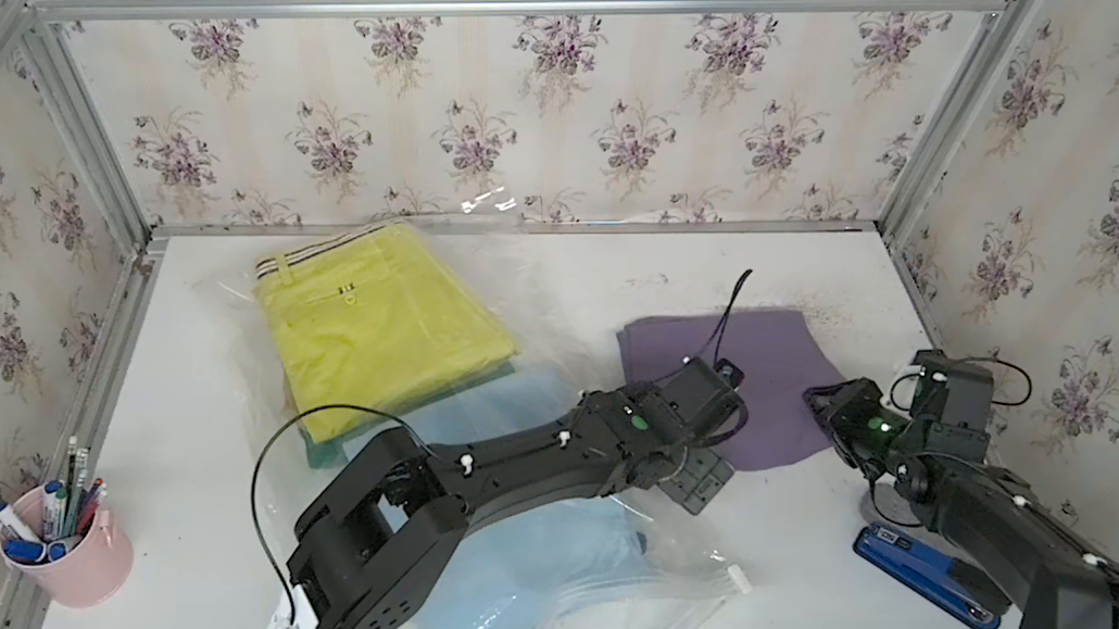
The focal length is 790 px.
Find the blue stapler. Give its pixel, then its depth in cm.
(928, 576), 87.1 cm
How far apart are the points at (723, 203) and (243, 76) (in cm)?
73.8
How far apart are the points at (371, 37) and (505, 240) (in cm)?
35.2
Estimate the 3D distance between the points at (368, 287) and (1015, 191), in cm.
83.8
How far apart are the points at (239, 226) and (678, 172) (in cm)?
68.6
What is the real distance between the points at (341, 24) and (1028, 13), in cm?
85.2
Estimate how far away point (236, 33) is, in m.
1.023
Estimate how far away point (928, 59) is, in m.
1.050
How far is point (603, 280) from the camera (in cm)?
117.0
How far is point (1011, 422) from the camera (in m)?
1.022
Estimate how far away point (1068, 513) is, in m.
0.928
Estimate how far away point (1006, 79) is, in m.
1.027
